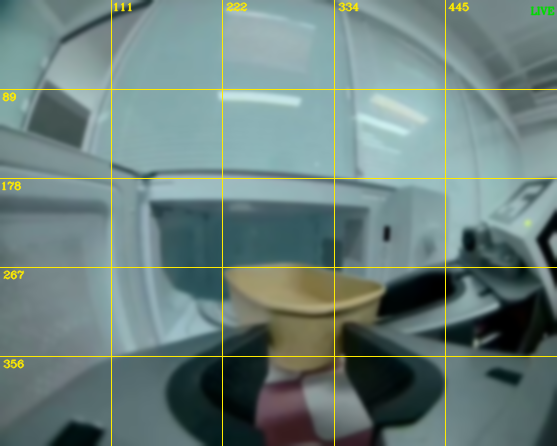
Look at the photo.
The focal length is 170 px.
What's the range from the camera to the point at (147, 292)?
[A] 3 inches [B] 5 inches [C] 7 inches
C
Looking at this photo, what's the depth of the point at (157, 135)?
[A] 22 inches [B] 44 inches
A
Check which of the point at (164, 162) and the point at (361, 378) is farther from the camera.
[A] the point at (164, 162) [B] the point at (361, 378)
A
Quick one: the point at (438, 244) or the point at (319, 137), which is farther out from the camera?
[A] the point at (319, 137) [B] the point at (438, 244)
A
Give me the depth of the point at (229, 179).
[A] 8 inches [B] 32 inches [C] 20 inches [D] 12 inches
A
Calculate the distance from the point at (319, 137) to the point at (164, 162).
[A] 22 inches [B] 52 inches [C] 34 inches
A
